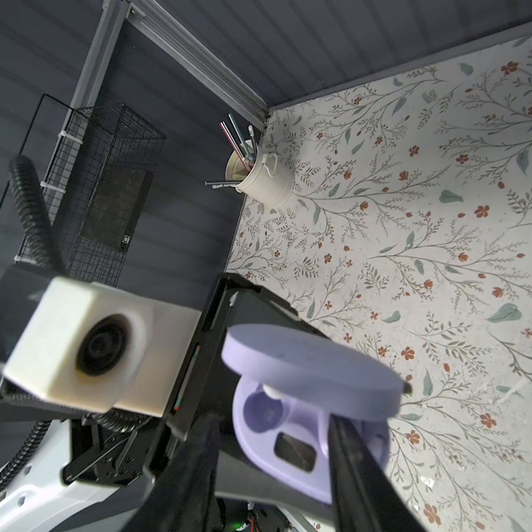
Need the lid located at column 307, row 366's length. Measure in mm.
54mm.

Estimate the distance between the camera and the lid located at column 307, row 366. Measure in mm.
84mm.

